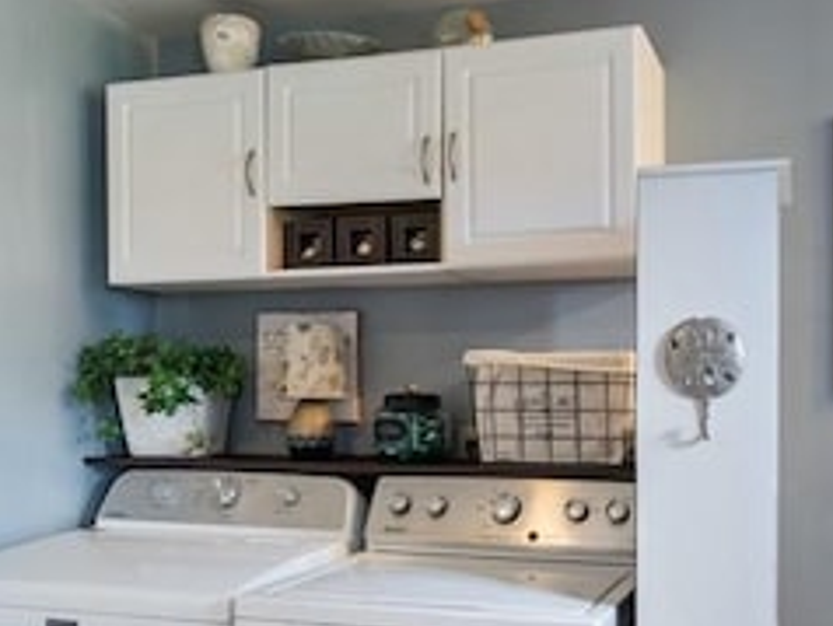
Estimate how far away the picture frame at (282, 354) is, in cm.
262.7
